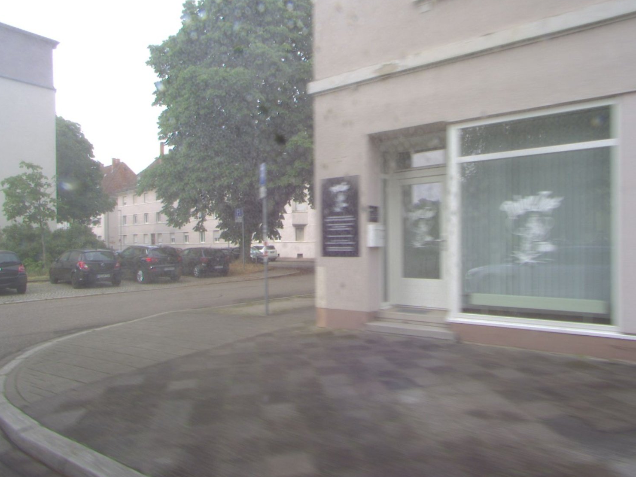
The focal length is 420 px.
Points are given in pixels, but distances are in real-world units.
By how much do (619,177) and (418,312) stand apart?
3061mm

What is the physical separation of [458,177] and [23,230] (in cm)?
2817

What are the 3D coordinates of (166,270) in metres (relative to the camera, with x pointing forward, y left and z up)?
(18.25, 6.50, -1.34)

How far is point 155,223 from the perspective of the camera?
208ft

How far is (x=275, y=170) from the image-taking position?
2177cm

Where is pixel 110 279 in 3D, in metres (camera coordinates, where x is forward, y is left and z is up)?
(17.53, 8.52, -1.63)

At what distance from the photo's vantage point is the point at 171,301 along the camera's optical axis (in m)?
11.3

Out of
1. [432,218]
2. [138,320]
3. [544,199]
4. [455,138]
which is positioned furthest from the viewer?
[138,320]

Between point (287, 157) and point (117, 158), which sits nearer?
point (287, 157)

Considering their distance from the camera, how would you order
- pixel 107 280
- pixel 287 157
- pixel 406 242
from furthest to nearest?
1. pixel 287 157
2. pixel 107 280
3. pixel 406 242

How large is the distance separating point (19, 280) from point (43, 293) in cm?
99

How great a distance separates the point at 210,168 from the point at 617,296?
20.5m

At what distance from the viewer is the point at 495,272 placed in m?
5.87

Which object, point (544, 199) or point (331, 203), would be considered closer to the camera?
point (544, 199)

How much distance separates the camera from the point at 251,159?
24986 millimetres

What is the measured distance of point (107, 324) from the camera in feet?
25.6

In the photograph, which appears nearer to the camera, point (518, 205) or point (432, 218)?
point (518, 205)

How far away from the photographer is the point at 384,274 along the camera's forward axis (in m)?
7.16

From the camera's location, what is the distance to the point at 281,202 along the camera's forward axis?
26749mm

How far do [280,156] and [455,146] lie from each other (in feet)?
55.4

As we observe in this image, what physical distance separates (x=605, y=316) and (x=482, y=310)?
141 cm

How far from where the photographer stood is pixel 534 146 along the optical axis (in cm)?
529

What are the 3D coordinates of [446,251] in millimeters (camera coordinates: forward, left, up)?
(6709, -2064, -206)
